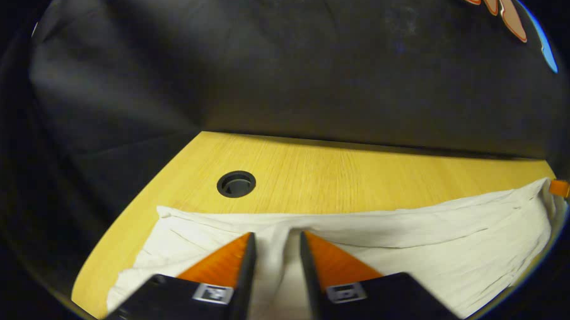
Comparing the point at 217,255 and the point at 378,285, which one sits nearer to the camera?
the point at 378,285

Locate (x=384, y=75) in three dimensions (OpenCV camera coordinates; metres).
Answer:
(0.120, -0.113, 0.201)

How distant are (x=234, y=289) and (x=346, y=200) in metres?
0.201

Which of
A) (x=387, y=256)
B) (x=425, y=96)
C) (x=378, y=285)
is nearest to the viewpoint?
(x=378, y=285)

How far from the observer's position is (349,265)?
90 millimetres

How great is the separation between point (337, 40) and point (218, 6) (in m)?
0.151

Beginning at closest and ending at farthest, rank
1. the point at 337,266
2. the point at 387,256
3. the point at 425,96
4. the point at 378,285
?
the point at 378,285
the point at 337,266
the point at 387,256
the point at 425,96

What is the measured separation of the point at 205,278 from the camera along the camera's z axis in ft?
0.250

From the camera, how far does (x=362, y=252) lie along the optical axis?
156 mm

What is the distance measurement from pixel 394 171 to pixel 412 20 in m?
0.237

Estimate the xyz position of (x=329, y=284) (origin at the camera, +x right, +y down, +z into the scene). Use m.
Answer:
(0.021, 0.065, 0.074)

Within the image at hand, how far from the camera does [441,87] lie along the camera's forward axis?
183 millimetres

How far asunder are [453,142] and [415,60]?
0.600 feet

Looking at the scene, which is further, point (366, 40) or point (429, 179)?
point (429, 179)

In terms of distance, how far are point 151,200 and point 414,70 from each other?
42.5cm

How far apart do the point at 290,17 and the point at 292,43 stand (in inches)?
1.45

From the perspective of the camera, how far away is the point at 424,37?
0.463 ft

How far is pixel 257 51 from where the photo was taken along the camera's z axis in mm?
215

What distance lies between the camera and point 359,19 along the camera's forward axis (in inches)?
5.98

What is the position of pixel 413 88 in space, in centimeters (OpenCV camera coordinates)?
(16.3, -9.8, 20.1)

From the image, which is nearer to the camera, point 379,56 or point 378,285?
point 378,285

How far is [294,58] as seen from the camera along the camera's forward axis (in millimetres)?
213

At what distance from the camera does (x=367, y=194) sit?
0.248 meters
